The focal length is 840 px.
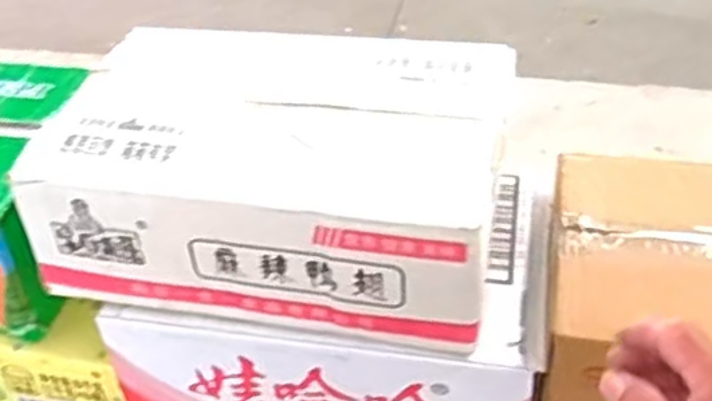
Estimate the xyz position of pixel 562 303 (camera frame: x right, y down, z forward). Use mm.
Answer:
(154, 78, 649)

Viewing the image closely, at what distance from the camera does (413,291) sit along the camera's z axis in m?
0.64

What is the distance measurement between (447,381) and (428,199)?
169mm

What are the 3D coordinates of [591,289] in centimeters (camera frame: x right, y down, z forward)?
(17.5, 6.6, 64.5)

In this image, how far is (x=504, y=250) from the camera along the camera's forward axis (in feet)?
2.49

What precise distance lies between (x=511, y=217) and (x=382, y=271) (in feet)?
0.67

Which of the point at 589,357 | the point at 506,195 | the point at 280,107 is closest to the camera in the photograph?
the point at 589,357

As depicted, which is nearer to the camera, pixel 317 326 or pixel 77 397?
pixel 317 326

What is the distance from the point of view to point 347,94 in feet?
2.38

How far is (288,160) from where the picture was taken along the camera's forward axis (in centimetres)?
65.1

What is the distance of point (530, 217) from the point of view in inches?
30.94

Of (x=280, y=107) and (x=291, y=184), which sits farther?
(x=280, y=107)

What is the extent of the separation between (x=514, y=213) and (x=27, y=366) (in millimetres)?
508

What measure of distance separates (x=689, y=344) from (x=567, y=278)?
174 millimetres

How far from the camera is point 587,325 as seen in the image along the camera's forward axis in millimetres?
627

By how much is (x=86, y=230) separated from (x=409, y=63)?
0.32 meters

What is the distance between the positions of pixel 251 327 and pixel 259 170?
0.14 metres

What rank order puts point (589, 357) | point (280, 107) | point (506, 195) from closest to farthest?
point (589, 357) → point (280, 107) → point (506, 195)

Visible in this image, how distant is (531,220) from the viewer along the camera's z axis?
2.578 ft

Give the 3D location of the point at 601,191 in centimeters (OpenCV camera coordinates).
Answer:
(21.8, -0.9, 77.1)

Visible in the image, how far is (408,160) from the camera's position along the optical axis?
25.62 inches

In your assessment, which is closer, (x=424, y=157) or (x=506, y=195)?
(x=424, y=157)

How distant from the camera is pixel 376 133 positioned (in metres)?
0.67
